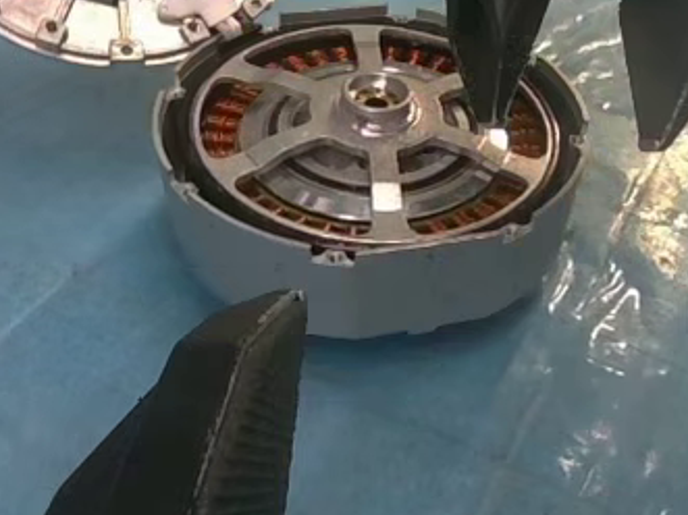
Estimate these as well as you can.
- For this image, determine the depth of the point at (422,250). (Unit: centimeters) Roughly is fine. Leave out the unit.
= 15
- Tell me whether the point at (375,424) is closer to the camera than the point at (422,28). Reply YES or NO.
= YES.
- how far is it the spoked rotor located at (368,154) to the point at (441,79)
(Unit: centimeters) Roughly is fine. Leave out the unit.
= 3
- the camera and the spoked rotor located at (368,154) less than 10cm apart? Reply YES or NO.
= NO.
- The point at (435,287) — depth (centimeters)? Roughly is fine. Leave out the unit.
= 16
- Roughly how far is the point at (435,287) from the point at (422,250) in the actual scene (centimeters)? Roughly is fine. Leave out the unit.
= 1
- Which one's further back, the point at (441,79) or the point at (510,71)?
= point at (441,79)
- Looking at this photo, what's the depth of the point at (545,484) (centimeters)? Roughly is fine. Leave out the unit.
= 16
